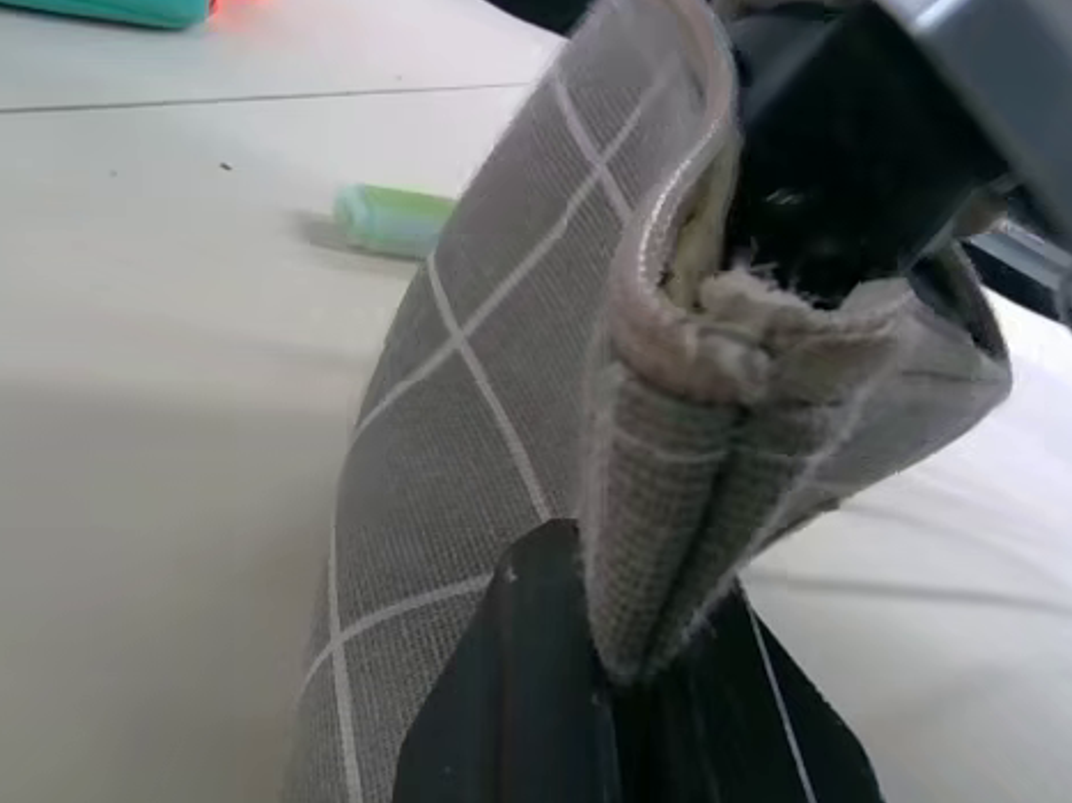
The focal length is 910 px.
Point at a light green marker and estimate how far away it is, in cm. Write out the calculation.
Pixel: (391, 219)
Edges: (385, 256), (397, 188)
Size in pixels = sqrt((397 - 385)^2 + (256 - 188)^2) = 69 px
Actual size: about 2.3 cm
Depth = focal length * actual size / size in pixels = 910 * 2.3 / 69 = 30.3 cm
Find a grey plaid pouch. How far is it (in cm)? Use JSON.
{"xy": [483, 494], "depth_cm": 11.4}
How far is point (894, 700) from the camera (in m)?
0.225
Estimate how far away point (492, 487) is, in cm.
11.4
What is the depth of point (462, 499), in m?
0.116
